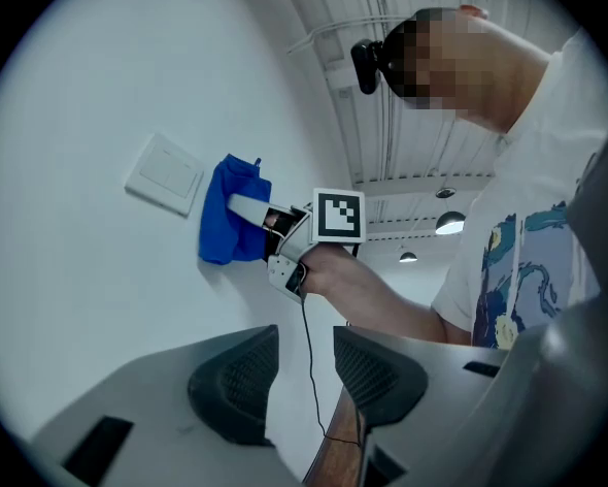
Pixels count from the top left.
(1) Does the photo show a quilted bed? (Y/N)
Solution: N
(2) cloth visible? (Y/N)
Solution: Y
